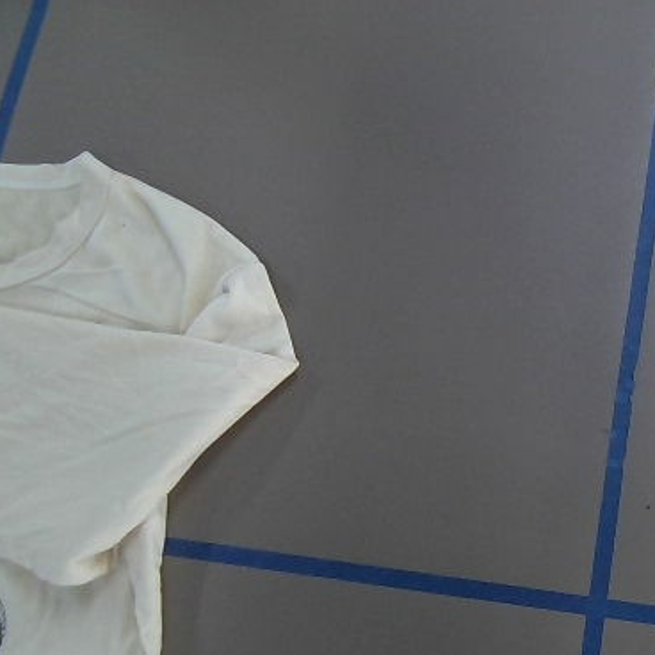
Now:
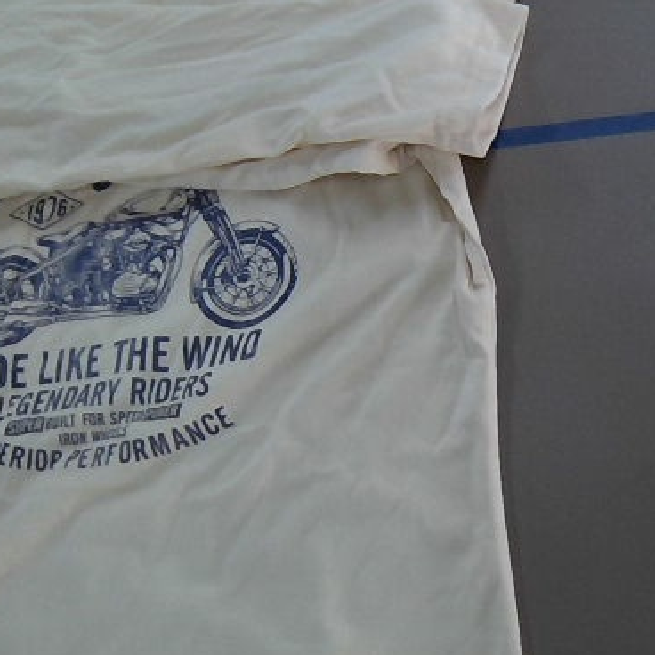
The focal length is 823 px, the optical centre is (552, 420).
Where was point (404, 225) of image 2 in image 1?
[101, 622]
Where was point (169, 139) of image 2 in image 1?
out of view
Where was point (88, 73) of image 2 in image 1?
out of view
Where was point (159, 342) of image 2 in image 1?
out of view
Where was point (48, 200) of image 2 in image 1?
out of view
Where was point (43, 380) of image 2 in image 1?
out of view
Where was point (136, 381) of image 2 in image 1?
out of view
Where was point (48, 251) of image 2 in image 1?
out of view
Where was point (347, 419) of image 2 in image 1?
out of view
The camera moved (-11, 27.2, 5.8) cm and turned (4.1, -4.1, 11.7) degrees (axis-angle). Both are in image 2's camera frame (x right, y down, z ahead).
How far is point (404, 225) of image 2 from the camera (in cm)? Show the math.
Match in image 1: (101, 622)
Lens distortion: small
Without the rotation = (101, 622) rotated by (-4.1, 4.1, -11.7) degrees = (220, 759)
Shift in y = 759 - 225 = 534 px
Pixels from centre = 759 - 420 = 339 px
Depth = (focal length * move down - pixels from centre * move ahead) / shift = (823 * 27.2 - 339 * 5.8) / 534 = (22385.6 - 1966.2) / 534 = 20419.4 / 534 = 38.2 cm
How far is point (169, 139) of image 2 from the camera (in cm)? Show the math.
Match in image 1: out of view, so can't triangulate
Depth ~ 39.9 cm
